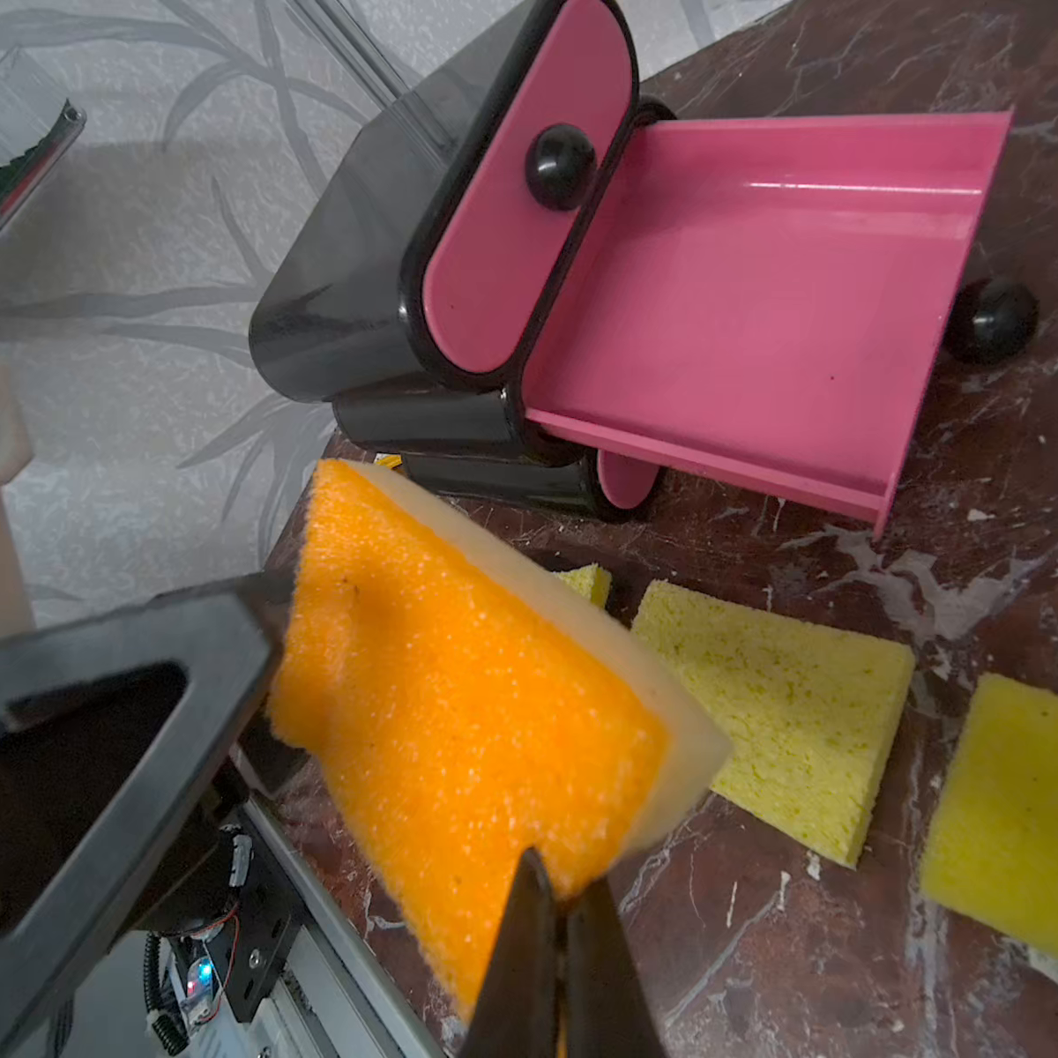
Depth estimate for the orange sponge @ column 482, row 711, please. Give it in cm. That's 9.8 cm.
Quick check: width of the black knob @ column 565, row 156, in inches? 1.1 in or so.
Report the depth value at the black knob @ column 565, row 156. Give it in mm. Roughly 243 mm from the viewpoint.
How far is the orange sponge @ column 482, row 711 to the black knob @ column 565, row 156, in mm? Best guess: 225 mm.
